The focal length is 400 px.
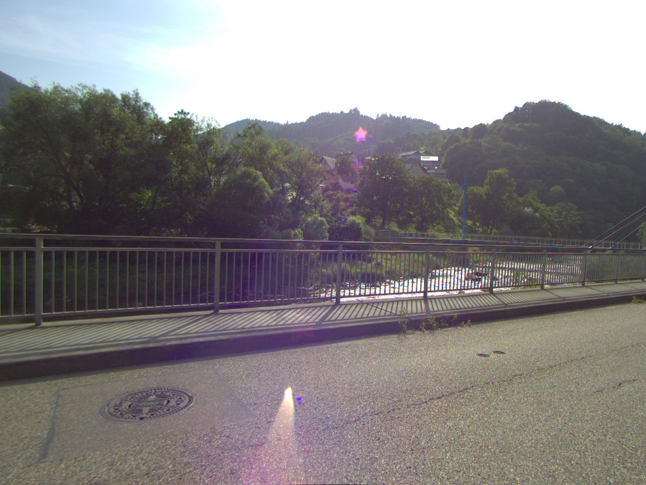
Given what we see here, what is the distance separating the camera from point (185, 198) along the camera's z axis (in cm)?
3923

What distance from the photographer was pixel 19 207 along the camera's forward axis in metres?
36.4

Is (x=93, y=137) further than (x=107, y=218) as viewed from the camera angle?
No

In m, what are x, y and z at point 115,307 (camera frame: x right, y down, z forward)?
(-3.06, 0.92, 5.98)

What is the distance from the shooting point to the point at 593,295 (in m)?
10.3

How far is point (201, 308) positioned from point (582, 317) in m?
7.63

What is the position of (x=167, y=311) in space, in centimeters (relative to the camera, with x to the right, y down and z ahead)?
(-246, 104, 638)

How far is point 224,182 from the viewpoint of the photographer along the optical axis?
40126 millimetres

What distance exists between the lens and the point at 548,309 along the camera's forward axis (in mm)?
8949

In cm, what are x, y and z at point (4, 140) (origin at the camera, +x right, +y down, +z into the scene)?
(-2539, -783, 3271)

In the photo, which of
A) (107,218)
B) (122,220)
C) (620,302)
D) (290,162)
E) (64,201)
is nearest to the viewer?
(620,302)

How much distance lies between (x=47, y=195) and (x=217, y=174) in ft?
52.9

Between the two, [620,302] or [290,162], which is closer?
[620,302]

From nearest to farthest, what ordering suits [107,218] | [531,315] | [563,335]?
[563,335], [531,315], [107,218]

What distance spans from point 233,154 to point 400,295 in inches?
1664

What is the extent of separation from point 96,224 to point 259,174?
1591 cm

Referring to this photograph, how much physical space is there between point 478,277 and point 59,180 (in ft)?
129

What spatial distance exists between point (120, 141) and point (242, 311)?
33.6 meters

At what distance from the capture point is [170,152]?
4250 centimetres

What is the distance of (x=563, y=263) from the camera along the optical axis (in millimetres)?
12291

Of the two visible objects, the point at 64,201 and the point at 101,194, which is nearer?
the point at 64,201

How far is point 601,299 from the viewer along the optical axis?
10488 millimetres

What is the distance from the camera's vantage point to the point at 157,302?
247 inches
